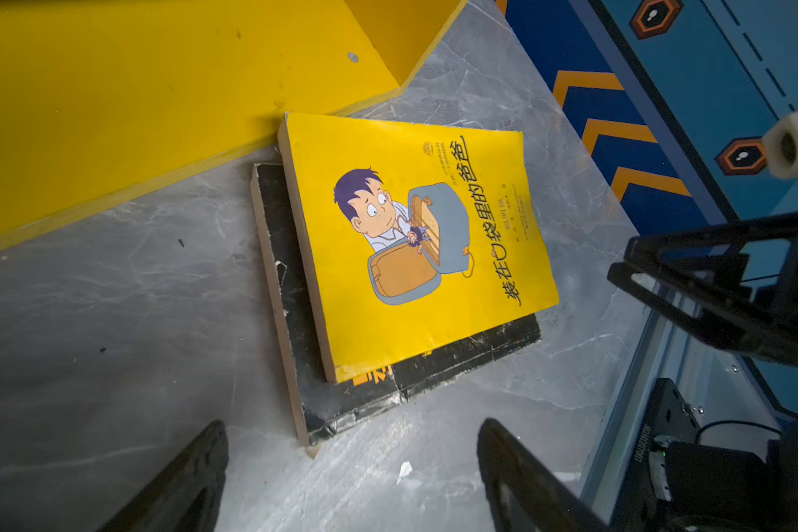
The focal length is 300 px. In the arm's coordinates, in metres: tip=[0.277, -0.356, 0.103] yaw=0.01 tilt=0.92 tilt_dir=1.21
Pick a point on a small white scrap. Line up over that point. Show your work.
Small white scrap: at (403, 469)
Where the gripper would land: (285, 419)
Gap right in the image ≈ 0.075 m
Gap up in the image ≈ -0.029 m
Image right, in the arm's axes = (cos(yaw), sin(yaw)) = (cos(0.01), sin(0.01)) = (1.000, 0.010)
Image up, in the arm's axes = (-sin(yaw), cos(yaw)) = (-0.010, 1.000)
Move = gap right × image right + gap up × image up = 0.075 × (1.000, 0.010) + (-0.029) × (-0.010, 1.000) = (0.075, -0.028) m
Goal = tip + move = (0.277, -0.356) + (0.075, -0.028) = (0.352, -0.384) m
Distance to move = √(0.075² + (-0.028)²) = 0.080 m
Lined up already (within 0.02 m)? 0.080 ≥ 0.02, so no
